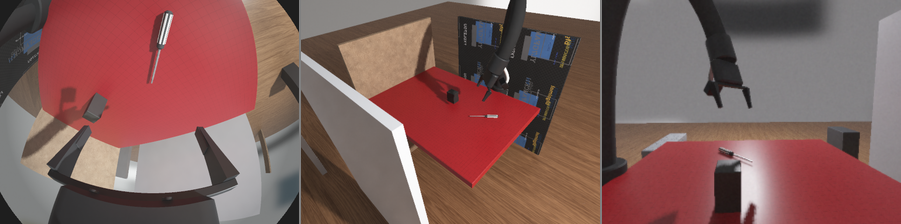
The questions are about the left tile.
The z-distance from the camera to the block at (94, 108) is 22.2 centimetres.
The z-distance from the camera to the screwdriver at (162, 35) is 11.8 centimetres.
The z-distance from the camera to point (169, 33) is 12.3 centimetres.
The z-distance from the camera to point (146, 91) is 22.8 centimetres.
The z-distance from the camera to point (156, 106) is 26.7 centimetres.
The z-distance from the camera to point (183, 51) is 14.4 centimetres.
